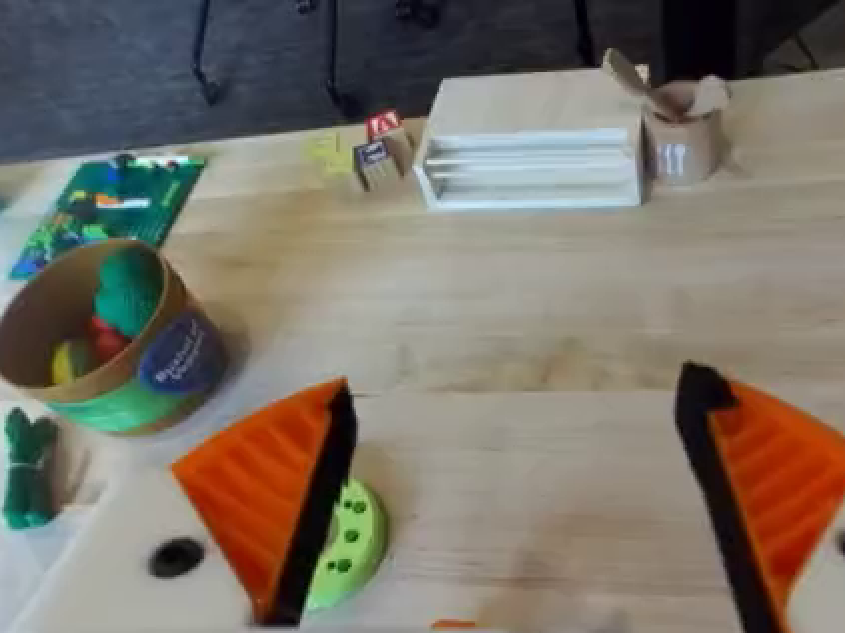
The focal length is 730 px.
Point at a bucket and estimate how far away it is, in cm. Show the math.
Pixel: (152, 386)
Opposite edges: (37, 274), (181, 418)
Apparent span = √((181 - 37)² + (418 - 274)²) = 204 px
Actual span ≈ 16.0 cm
Distance from the camera = focal length · actual span / apparent span = 730 · 16.0 / 204 = 57.3 cm
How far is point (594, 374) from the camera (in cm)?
54.3
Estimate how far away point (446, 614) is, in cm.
46.5
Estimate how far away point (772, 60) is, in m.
1.861
